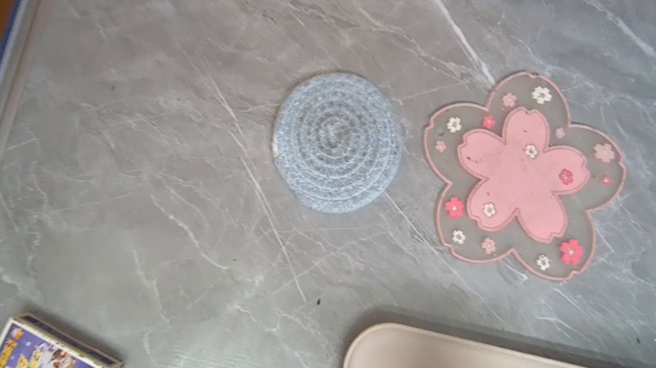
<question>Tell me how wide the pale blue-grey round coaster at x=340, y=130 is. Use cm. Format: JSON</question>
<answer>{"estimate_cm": 10.3}</answer>
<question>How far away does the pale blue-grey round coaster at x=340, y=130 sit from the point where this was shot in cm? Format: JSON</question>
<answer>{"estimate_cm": 31.2}</answer>
